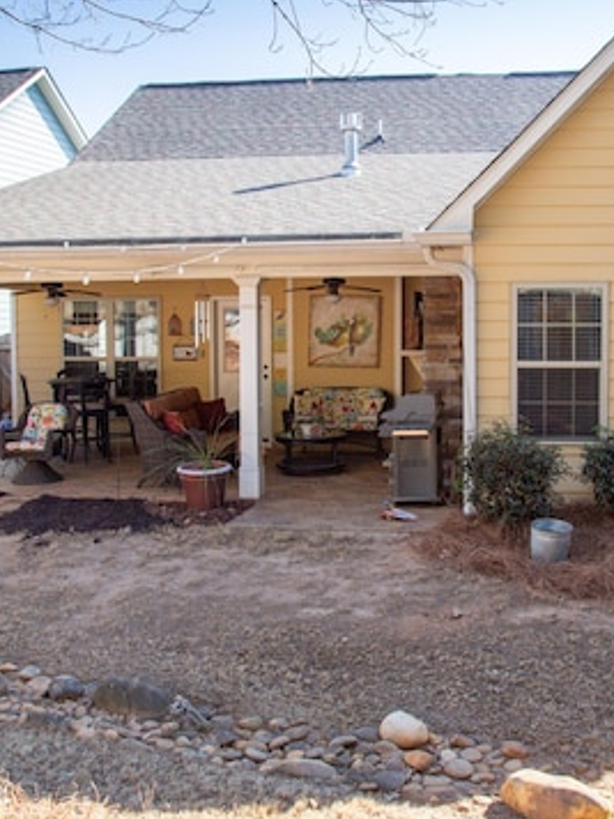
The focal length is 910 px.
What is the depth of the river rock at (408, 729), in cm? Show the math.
Opposite edges: (382, 719), (428, 743)
Actual size ≈ 24.7 cm
Apparent size = √((428 - 382)² + (743 - 719)²) = 52 px
Depth = focal length · actual size / apparent size = 910 · 24.7 / 52 = 432.2 cm
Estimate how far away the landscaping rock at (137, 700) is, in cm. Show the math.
Opposite edges: (92, 692), (171, 705)
Actual size ≈ 40.7 cm
Apparent size = √((171 - 92)² + (705 - 692)²) = 80 px
Depth = focal length · actual size / apparent size = 910 · 40.7 / 80 = 463.0 cm
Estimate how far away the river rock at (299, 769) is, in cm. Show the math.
Opposite edges: (260, 765), (338, 775)
Actual size ≈ 34.3 cm
Apparent size = √((338 - 260)² + (775 - 765)²) = 79 px
Depth = focal length · actual size / apparent size = 910 · 34.3 / 79 = 395.1 cm
